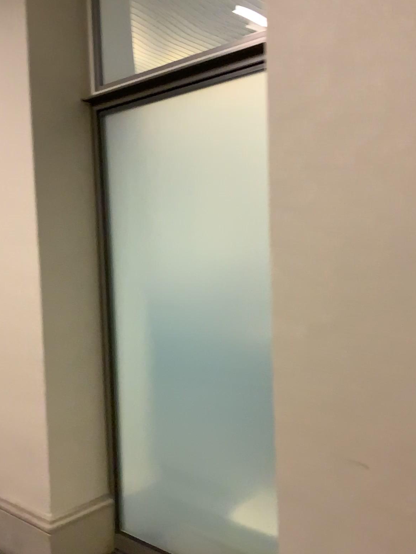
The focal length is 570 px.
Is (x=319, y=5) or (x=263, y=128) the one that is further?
(x=263, y=128)

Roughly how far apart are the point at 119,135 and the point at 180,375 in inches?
44.3

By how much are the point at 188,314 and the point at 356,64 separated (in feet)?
4.11

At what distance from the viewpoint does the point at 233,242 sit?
2.21m

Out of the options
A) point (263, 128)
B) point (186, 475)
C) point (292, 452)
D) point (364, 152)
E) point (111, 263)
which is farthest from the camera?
point (111, 263)

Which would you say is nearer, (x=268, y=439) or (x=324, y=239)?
(x=324, y=239)

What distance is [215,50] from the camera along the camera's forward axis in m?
2.18

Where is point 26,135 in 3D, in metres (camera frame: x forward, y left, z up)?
(2.50, 0.81, 0.63)

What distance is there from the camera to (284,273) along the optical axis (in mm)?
1660

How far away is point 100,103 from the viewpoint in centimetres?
264

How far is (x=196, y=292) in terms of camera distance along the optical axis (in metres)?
2.36

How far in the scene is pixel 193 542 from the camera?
2456 millimetres

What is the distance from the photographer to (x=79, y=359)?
2.70 meters

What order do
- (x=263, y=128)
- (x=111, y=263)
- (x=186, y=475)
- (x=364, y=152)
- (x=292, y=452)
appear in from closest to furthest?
1. (x=364, y=152)
2. (x=292, y=452)
3. (x=263, y=128)
4. (x=186, y=475)
5. (x=111, y=263)

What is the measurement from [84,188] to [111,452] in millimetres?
1305

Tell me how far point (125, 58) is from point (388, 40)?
4.71ft

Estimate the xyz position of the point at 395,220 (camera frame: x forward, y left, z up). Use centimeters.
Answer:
(143, -47, 14)

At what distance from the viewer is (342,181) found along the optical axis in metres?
1.52

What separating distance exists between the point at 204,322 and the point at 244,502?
0.74m

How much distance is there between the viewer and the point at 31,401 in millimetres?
2585

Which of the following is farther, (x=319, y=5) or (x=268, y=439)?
(x=268, y=439)

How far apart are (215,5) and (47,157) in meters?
0.97

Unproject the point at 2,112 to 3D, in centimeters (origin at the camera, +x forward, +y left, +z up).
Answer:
(256, 94, 75)
